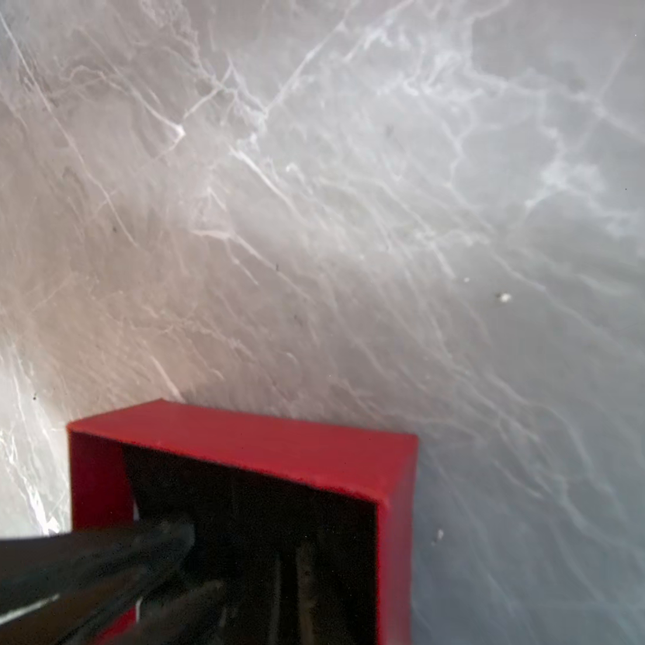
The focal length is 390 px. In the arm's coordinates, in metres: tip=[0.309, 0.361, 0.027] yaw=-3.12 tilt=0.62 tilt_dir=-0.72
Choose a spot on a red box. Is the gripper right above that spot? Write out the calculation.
Red box: pixel (357, 463)
Going straight down, the gripper lands at: (291, 566)
Gap right in the image ≈ 0.019 m
Gap up in the image ≈ 0.030 m
Image right, in the arm's axes = (cos(yaw), sin(yaw)) = (cos(-3.12), sin(-3.12)) = (-1.000, -0.022)
Image up, in the arm's axes = (-sin(yaw), cos(yaw)) = (0.022, -1.000)
Move = gap right × image right + gap up × image up = 0.019 × (-1.000, -0.022) + 0.030 × (0.022, -1.000) = (-0.018, -0.030) m
Target = tip + move = (0.309, 0.361) + (-0.018, -0.030) = (0.291, 0.331) m
Length of the move = √((-0.018)² + (-0.030)²) = 0.035 m
Lined up (within 0.02 m)? 0.035 ≥ 0.02, so no
